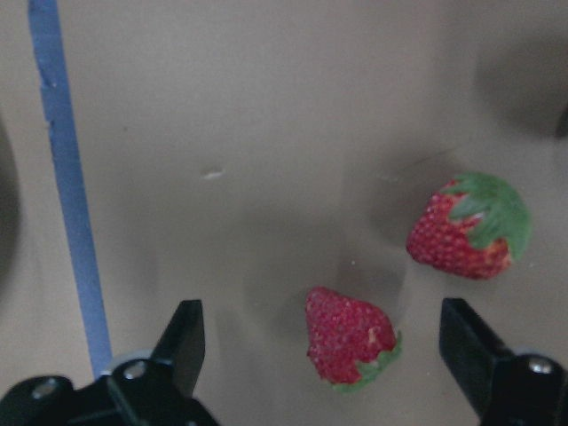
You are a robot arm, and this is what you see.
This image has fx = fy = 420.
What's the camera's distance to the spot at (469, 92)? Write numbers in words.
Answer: one hundred twenty-seven millimetres
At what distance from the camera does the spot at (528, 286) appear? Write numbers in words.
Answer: one hundred fifty-one millimetres
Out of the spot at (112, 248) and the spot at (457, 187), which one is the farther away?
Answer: the spot at (112, 248)
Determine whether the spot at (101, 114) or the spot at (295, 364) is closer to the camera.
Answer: the spot at (101, 114)
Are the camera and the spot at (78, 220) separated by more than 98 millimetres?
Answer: yes
